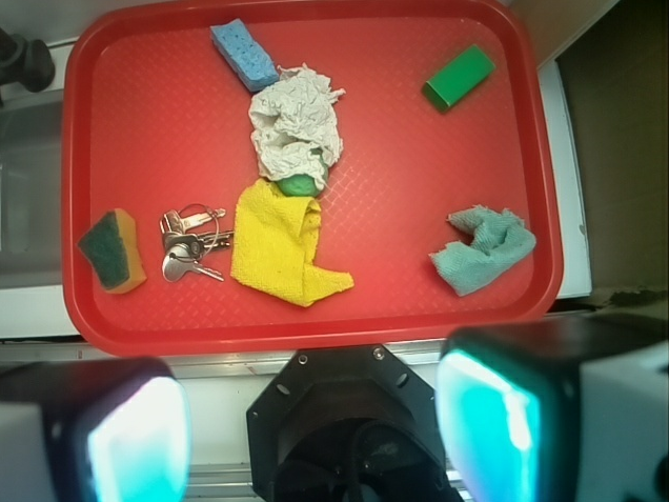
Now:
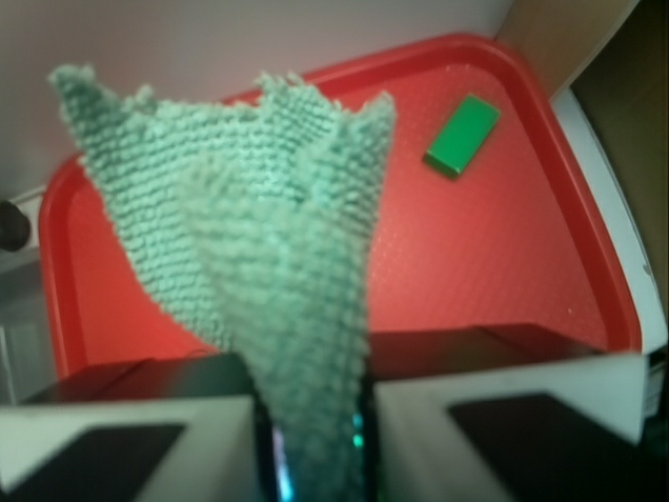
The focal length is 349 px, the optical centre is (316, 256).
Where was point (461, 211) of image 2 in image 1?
[442, 140]
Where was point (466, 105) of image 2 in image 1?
[468, 54]
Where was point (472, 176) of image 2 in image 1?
[459, 114]
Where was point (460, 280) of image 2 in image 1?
[427, 196]
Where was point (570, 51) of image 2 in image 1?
[562, 27]
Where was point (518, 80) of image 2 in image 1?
[516, 45]
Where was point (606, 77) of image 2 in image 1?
[588, 61]
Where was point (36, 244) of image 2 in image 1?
[59, 87]
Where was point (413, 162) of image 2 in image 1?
[413, 90]
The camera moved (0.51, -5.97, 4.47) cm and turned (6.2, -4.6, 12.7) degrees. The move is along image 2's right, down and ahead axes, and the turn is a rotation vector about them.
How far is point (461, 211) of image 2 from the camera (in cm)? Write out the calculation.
In image 1: (442, 140)
Lens distortion: small
Corrected for the turn = (442, 140) rotated by (-6.2, 4.6, -12.7) degrees = (445, 150)
Parallax in y = 150 - 211 = -61 px
Pixels from centre = 150 - 256 = -106 px
Depth = (focal length · move down - pixels from centre · move ahead) / parallax = (349 · (-5.97) - (-106) · 4.47) / (-61) = (-2083.53 - (-473.82)) / (-61) = -1609.71 / (-61) = 26.4 cm
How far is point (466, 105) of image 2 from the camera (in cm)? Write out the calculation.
In image 1: (468, 54)
Lens distortion: too large to triangulate
Depth by eye ≈ 25.9 cm
